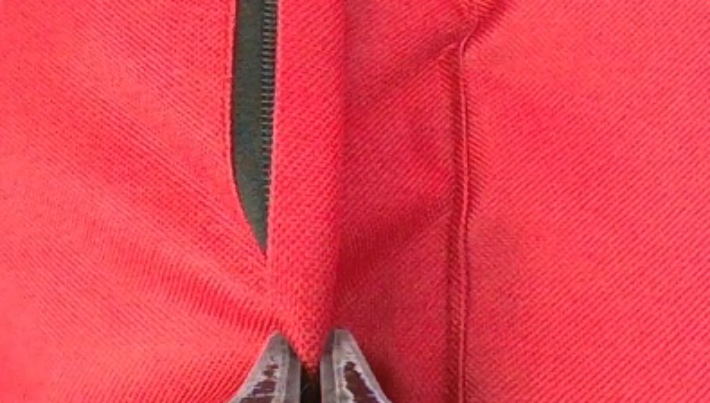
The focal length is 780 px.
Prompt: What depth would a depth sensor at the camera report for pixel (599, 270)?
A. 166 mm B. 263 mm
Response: A. 166 mm

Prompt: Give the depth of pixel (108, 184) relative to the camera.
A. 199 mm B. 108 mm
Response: A. 199 mm

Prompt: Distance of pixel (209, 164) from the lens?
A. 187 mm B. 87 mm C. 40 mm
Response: A. 187 mm

